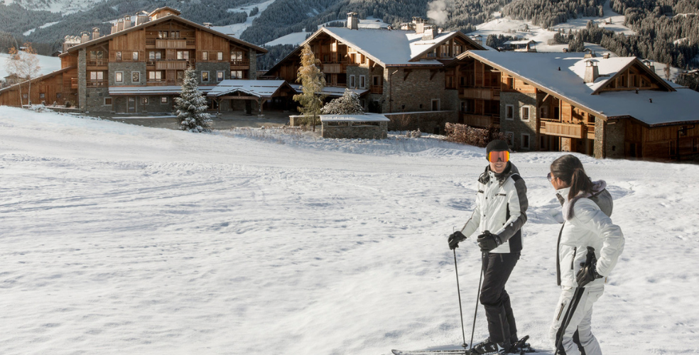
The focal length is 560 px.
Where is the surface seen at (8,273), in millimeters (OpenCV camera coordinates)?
(-5160, 1458, 8245)

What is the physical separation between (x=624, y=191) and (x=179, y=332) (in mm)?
15454

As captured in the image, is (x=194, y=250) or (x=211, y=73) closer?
(x=194, y=250)

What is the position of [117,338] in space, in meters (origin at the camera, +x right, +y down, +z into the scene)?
(-2.64, 1.83, 6.29)

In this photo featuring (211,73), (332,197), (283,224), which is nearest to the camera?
(283,224)

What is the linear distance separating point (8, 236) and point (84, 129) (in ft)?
60.6

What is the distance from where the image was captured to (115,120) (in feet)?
131

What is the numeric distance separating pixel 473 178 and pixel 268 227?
10.4m

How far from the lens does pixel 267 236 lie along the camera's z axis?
11.7 m

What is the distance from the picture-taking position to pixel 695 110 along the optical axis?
3545 cm

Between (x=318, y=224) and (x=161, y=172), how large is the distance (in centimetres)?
794

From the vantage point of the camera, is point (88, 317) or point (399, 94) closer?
point (88, 317)

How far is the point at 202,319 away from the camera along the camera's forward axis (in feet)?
23.8

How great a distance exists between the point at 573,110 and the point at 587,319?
3115cm

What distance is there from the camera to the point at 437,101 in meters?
44.3

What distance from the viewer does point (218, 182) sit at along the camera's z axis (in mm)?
17202

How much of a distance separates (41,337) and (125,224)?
598cm

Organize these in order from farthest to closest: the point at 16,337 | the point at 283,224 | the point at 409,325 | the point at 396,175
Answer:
the point at 396,175 → the point at 283,224 → the point at 409,325 → the point at 16,337

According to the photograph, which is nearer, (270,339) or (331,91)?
(270,339)

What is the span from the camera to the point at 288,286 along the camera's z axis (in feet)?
29.1

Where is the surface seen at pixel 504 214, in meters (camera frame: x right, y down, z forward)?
(1.66, 0.40, 6.19)

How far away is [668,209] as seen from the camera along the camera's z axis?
15343 mm

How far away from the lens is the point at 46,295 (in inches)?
296
